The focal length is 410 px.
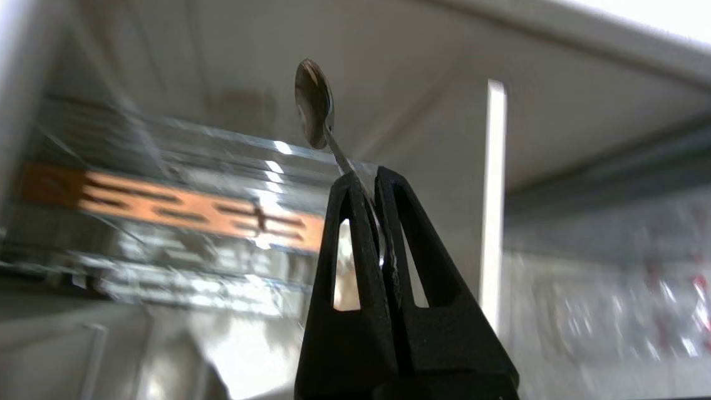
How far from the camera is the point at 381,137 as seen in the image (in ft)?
2.27

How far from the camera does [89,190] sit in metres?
0.49

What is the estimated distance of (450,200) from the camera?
0.45 metres

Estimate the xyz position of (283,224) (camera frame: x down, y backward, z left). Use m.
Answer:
(0.030, -0.521, 0.093)

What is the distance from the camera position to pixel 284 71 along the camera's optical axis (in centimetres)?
53.7

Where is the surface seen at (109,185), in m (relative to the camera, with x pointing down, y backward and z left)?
(-0.018, -0.494, 0.303)

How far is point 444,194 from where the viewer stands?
1.538 feet

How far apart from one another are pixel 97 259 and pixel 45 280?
0.06 meters

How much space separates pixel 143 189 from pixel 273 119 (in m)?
0.22

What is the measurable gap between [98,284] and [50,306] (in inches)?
3.50

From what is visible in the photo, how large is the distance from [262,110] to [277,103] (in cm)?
3.3

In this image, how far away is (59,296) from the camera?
0.46 meters

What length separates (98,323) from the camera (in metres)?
0.51

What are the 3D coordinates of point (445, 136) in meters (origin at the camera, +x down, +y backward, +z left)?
(-0.077, -0.502, -0.109)

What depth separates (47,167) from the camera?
47.7 centimetres

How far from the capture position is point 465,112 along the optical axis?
18.01 inches
